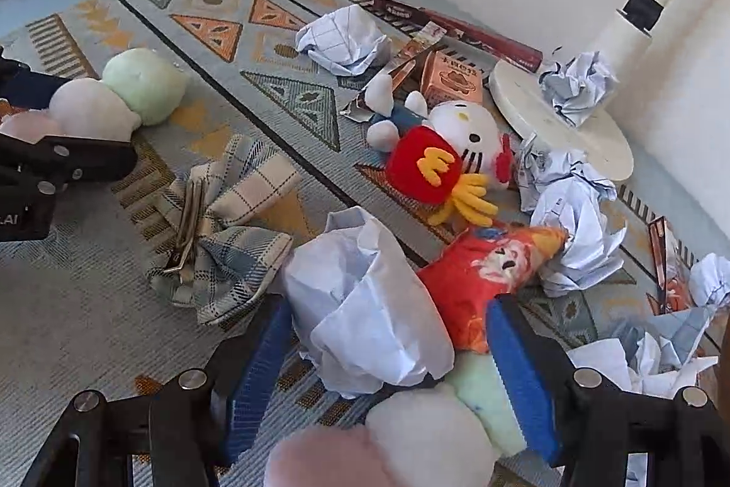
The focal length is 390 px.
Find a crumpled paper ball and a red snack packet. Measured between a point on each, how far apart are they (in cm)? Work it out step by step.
Crumpled paper ball: at (369, 322), depth ≈ 10.5 cm
Red snack packet: at (476, 272), depth ≈ 14.8 cm
Offset in the image plane ≈ 4.1 cm
Depth offset = 14.8 - 10.5 = 4.3 cm
Distance = sqrt(offset in the image plane^2 + depth offset^2) = sqrt(4.1^2 + 4.3^2) = 5.9 cm
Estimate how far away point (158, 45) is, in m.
0.22
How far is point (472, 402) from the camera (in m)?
0.12
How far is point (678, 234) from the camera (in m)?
0.30
